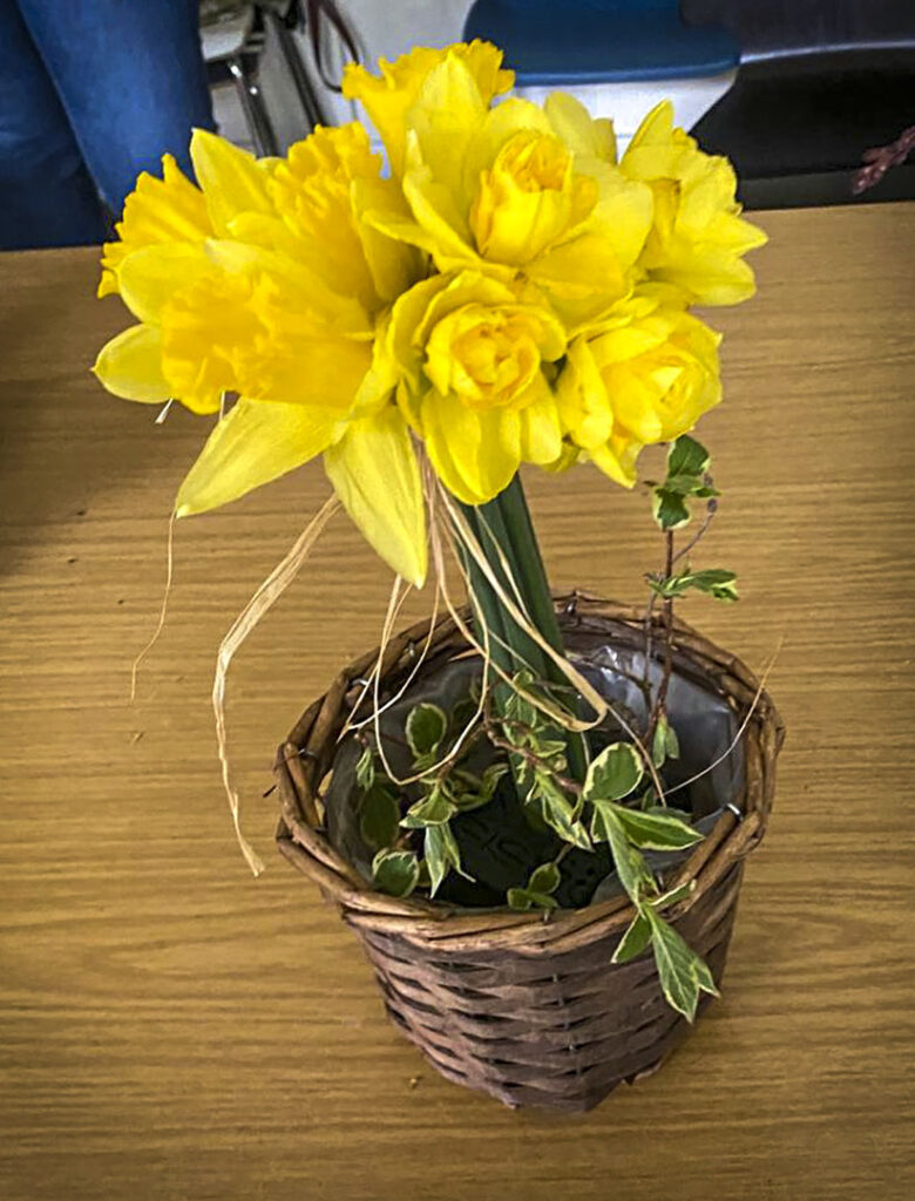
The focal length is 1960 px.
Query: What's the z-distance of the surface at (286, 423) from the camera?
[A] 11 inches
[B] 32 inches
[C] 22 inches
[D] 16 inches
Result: [C]
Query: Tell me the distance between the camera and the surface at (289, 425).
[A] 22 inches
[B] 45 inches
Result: [A]
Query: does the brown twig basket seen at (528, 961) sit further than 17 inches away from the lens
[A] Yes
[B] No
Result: [A]
